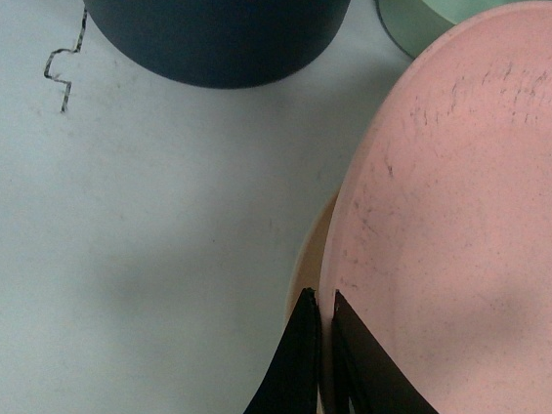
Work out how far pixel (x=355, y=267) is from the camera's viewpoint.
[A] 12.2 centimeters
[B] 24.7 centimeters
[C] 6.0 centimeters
A
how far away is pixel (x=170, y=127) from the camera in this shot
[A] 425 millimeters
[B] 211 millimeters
B
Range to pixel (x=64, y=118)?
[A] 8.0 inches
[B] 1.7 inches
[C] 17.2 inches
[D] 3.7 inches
A
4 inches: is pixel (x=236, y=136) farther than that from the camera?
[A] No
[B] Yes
B
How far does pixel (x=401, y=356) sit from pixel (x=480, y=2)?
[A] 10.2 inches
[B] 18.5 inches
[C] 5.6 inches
A
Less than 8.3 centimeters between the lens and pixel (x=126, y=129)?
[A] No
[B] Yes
A
